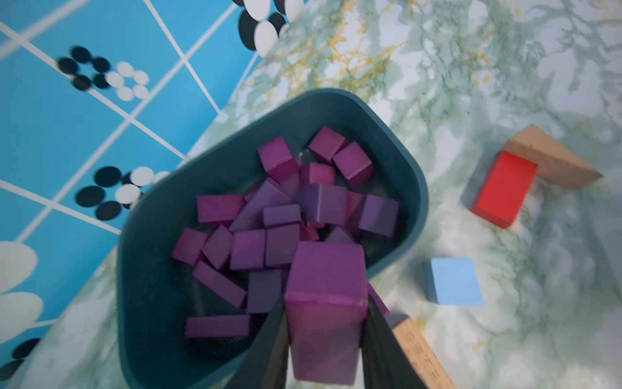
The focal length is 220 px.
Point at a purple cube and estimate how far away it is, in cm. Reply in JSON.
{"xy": [327, 282], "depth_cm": 8.4}
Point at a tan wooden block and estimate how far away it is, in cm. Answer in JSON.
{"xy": [562, 168], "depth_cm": 18.4}
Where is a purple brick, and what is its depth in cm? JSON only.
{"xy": [223, 287], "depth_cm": 19.4}
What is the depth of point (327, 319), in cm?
8.2
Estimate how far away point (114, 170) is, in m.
0.26
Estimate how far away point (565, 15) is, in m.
0.27
